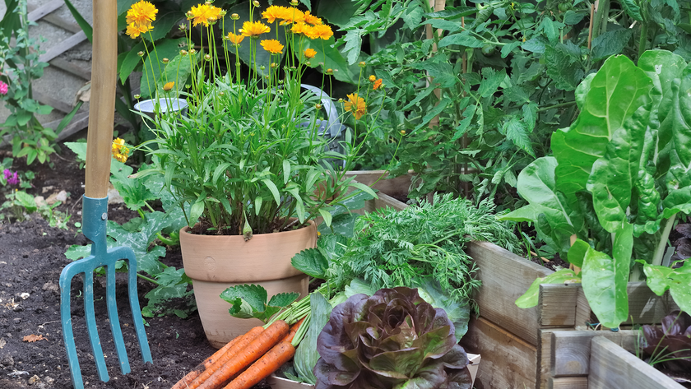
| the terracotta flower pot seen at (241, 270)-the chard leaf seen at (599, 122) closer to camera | the chard leaf |
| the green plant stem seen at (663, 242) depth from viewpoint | 1.2 metres |
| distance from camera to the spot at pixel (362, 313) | 1.4 metres |
